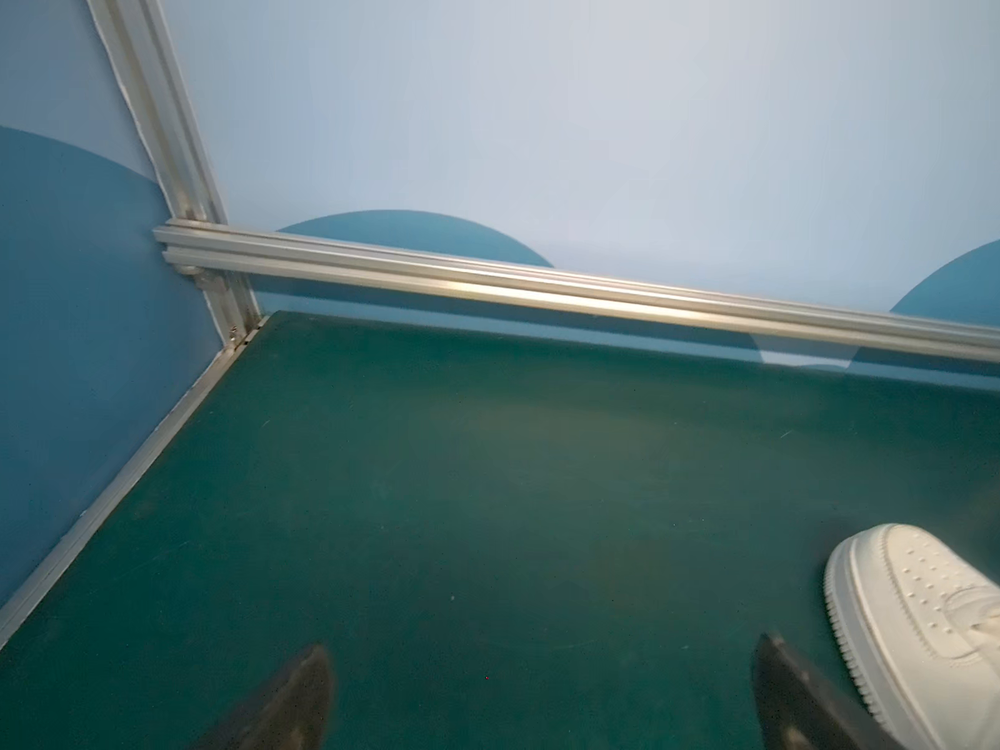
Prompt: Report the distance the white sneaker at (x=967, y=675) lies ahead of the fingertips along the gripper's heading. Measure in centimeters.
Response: 8.0

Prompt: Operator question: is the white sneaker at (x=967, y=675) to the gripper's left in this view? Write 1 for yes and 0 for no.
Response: 0

